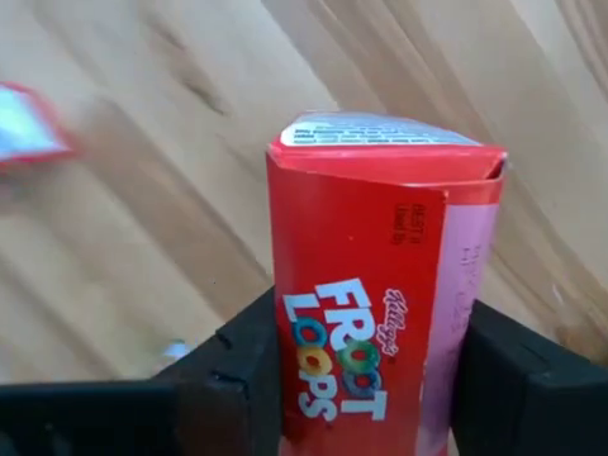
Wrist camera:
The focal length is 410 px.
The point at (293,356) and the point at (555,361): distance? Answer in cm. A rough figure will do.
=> 4 centimeters
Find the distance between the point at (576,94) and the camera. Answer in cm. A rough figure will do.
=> 18 centimeters
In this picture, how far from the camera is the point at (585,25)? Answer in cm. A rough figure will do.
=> 18 centimeters
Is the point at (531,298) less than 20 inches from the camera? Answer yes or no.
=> Yes
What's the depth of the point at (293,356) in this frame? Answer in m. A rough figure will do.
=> 0.08 meters
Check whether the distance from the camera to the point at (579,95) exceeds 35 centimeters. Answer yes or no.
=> No
